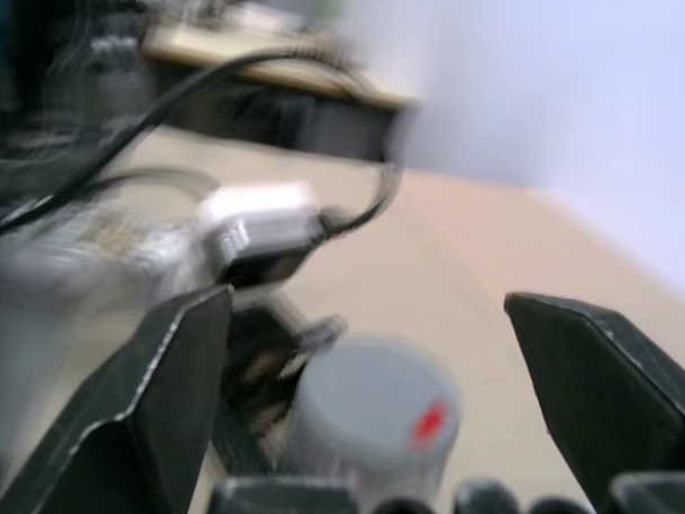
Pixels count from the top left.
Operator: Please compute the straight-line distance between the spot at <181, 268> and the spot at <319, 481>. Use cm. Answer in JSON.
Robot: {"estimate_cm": 18.4}
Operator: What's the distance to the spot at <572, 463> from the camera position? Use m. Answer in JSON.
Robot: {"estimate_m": 0.079}
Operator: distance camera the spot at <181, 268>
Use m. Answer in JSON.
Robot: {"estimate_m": 0.219}
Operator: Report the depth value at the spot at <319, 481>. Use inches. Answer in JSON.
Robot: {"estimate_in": 2.1}
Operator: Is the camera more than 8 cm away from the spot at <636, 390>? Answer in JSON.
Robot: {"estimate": false}
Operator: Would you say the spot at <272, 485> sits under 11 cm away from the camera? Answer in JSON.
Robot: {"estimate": true}
